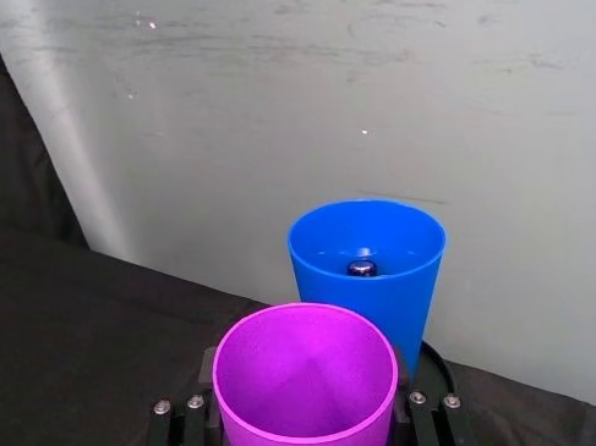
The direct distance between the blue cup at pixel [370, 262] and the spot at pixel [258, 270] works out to 645 mm.
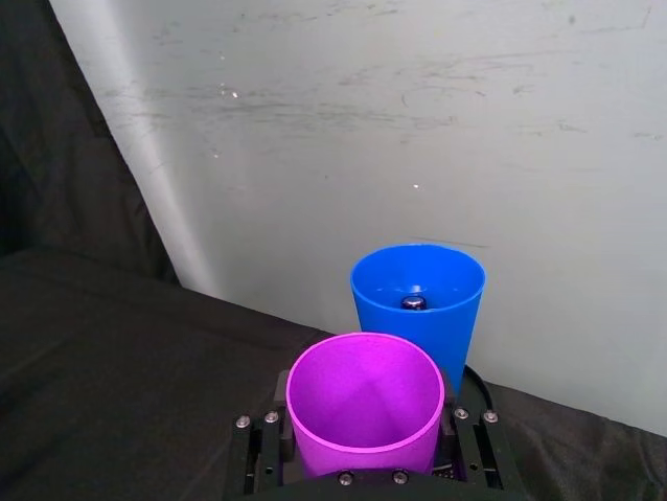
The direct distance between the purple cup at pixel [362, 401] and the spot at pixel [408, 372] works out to 22 mm.
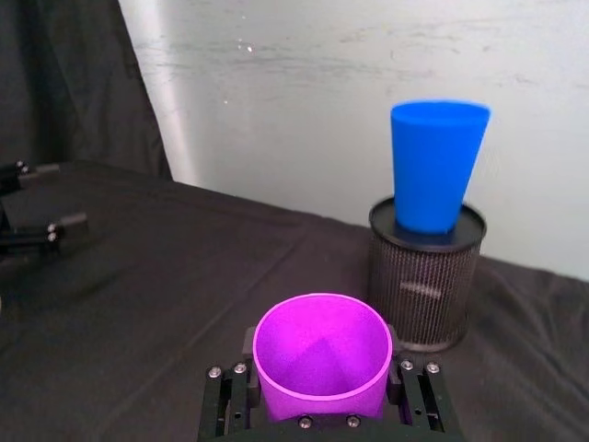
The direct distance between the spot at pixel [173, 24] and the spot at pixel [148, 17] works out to 77 mm.
